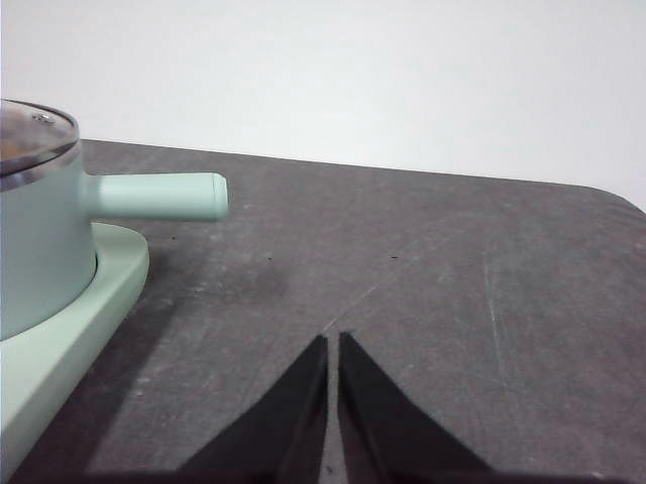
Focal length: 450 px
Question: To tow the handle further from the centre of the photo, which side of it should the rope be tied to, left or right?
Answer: left

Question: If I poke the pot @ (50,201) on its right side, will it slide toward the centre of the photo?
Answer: no

